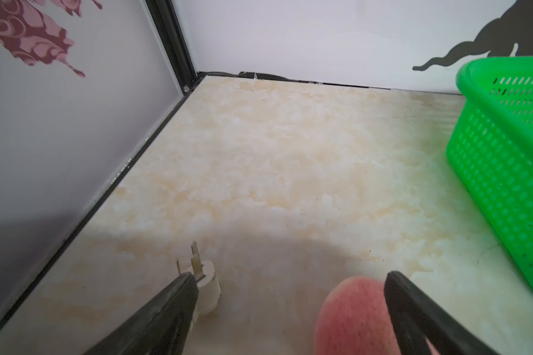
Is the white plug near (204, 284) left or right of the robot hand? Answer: left
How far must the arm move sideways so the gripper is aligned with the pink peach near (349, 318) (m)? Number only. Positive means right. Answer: 0.032
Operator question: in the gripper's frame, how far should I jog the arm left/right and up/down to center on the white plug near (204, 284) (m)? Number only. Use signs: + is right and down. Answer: [-0.059, 0.041]
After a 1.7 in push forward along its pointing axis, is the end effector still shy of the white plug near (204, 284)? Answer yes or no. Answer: no
